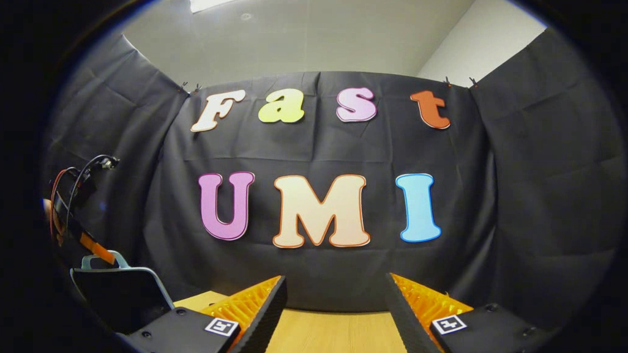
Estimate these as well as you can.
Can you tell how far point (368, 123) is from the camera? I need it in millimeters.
825 mm
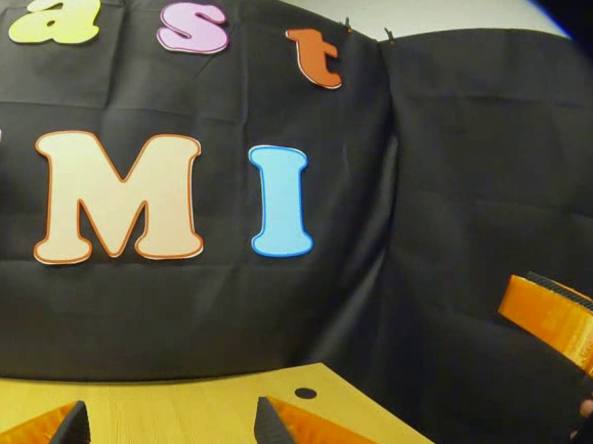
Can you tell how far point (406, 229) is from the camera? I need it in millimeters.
988 mm
